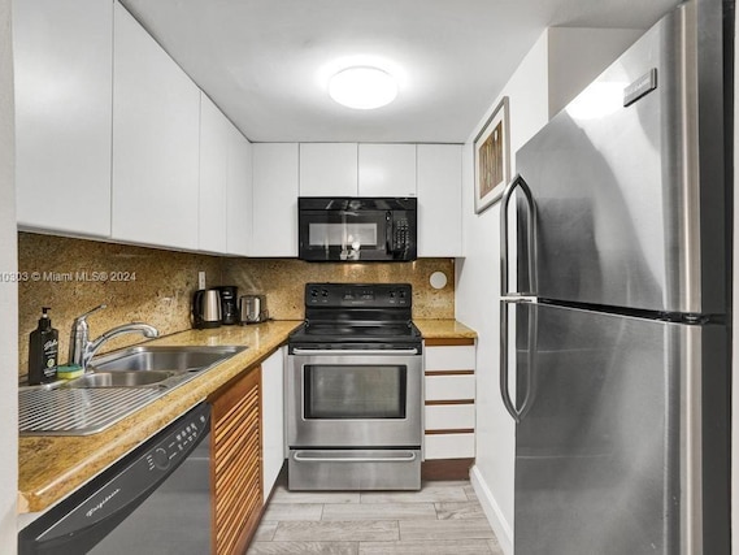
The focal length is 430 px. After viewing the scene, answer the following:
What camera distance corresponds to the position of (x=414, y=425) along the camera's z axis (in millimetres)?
2491

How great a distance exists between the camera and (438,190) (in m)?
2.93

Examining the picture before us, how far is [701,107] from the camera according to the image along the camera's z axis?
623mm

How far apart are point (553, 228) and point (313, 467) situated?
2044 millimetres

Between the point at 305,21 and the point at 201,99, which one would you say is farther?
the point at 201,99

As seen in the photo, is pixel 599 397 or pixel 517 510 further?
pixel 517 510

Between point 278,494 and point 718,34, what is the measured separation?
8.83 ft

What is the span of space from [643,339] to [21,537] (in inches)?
42.7

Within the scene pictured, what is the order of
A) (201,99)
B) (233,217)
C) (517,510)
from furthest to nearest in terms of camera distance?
(233,217) → (201,99) → (517,510)

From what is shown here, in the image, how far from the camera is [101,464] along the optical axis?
88 cm

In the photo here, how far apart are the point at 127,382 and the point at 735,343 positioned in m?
1.85

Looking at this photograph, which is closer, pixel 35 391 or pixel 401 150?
pixel 35 391

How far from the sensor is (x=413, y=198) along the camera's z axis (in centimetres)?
286

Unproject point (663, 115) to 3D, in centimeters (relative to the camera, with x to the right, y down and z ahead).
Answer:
(46, -26, 66)

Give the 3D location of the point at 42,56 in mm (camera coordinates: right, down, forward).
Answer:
(-791, -534, 1063)

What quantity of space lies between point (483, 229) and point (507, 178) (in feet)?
1.72

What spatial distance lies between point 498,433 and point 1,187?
2023 mm

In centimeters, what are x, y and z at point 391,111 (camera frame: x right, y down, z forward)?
(12, -91, 235)

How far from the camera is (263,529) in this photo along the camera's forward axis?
7.08 ft

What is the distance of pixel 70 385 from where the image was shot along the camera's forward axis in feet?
4.86

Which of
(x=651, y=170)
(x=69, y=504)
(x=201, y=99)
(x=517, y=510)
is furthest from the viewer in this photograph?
(x=201, y=99)

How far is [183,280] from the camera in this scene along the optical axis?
8.65 ft

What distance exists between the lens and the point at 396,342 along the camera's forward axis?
250cm
